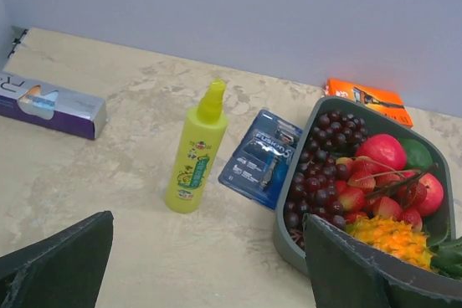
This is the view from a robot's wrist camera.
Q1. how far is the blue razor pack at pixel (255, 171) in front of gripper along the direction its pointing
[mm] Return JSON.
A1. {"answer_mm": 262}

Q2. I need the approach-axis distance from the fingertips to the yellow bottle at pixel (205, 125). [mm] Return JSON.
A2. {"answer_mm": 165}

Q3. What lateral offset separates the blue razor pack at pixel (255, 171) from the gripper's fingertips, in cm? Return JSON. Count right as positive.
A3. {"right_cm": 5.9}

